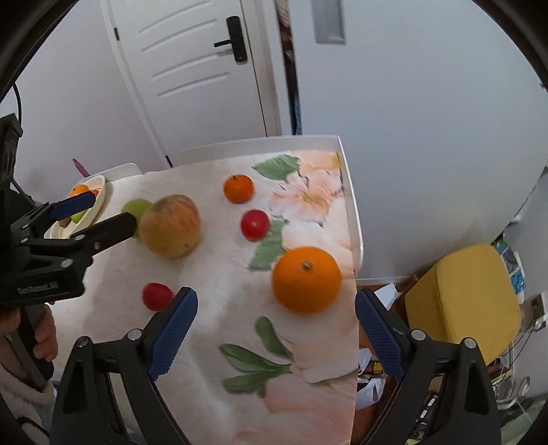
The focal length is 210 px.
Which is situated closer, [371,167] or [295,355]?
[295,355]

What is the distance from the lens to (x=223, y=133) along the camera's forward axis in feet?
3.824

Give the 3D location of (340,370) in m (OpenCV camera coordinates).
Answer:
(0.053, 0.110, 0.137)

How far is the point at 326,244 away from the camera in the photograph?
20.7cm

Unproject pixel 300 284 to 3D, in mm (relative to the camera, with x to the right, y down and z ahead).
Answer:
(19, 37, 149)

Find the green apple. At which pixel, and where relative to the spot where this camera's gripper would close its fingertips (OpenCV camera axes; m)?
[135, 207], offset (-0.179, -0.070, 0.098)

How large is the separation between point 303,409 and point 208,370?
88 mm

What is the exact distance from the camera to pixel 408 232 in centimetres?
55.8

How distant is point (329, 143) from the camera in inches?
10.94

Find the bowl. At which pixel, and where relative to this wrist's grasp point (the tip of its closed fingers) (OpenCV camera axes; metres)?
[99, 199], offset (-0.346, -0.104, 0.177)

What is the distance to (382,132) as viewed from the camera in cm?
32.1

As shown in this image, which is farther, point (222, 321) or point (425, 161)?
point (425, 161)

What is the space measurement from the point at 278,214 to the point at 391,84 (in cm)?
29.2

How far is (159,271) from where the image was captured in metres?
0.218

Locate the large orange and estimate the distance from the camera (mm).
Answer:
(307, 279), 149 mm

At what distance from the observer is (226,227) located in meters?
0.244

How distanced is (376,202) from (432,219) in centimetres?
21.9

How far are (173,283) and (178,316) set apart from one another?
5.47 inches

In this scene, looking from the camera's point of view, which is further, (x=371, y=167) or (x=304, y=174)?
(x=371, y=167)

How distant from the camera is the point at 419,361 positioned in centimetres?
4.9
